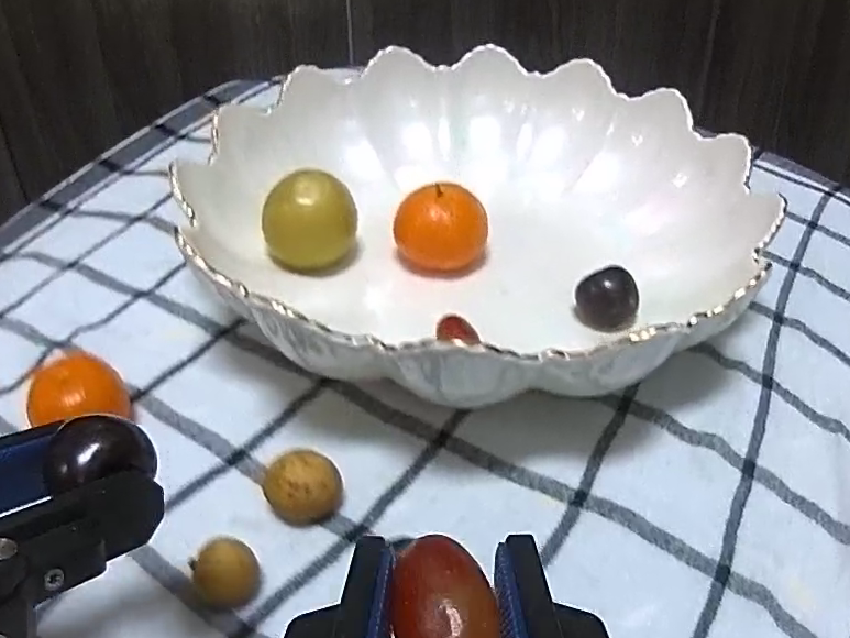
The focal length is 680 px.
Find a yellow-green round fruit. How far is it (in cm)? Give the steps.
Pixel: (308, 221)
Opposite edges: (308, 169), (308, 273)
Apparent span = 273 - 169 = 104 px
True span ≈ 5.0 cm
Distance from the camera = focal length · true span / apparent span = 680 · 5.0 / 104 = 32.7 cm
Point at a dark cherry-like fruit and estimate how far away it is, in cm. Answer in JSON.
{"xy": [606, 298], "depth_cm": 29.1}
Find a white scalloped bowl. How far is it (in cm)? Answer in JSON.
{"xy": [653, 188], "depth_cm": 35.4}
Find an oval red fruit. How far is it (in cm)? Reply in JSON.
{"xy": [444, 614], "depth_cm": 11.2}
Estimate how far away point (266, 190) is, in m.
0.347
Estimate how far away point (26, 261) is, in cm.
34.7
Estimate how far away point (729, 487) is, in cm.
24.4
